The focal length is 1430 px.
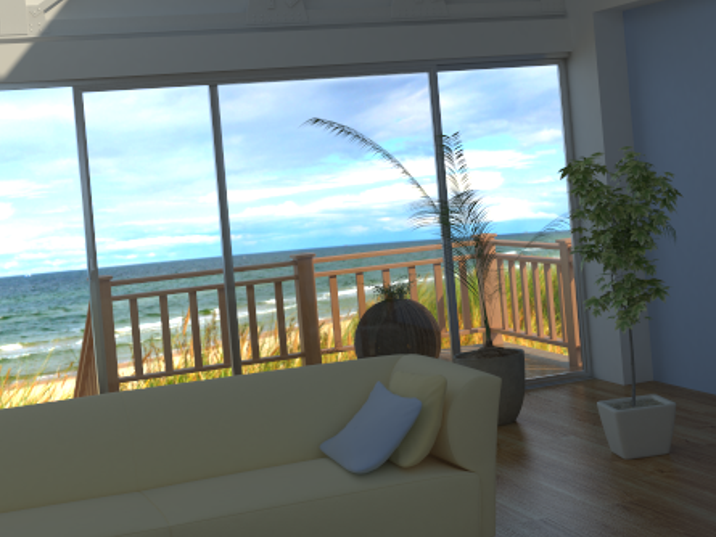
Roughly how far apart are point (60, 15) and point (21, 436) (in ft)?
10.1

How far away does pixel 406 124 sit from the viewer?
8258 millimetres

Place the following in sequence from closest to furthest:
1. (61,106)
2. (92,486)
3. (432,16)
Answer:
(92,486), (432,16), (61,106)

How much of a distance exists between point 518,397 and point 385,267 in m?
1.22

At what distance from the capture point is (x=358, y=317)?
8.22m

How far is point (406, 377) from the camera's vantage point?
5.36 metres

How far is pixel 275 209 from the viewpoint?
804cm

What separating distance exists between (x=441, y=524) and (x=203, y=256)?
3259 mm

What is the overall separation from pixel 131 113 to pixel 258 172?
761mm

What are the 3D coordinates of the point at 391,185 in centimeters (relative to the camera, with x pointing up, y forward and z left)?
(48, 825, -20)

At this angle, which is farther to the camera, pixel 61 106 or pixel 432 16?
pixel 61 106

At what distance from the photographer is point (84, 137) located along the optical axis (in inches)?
303

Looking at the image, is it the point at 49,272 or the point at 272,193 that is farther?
the point at 49,272

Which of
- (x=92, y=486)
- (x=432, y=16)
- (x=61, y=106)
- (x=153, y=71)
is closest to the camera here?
(x=92, y=486)

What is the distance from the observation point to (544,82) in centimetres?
857

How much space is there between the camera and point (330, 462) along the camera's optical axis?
5312 mm

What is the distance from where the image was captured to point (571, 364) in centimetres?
871

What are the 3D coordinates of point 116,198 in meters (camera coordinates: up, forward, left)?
(0.38, 7.78, 1.28)

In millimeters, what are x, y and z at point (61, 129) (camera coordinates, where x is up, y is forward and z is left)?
(1359, 14120, 2850)

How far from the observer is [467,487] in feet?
16.6

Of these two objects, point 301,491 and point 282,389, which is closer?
point 301,491

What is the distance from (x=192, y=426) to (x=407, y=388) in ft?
2.71

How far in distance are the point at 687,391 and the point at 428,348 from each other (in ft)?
4.96
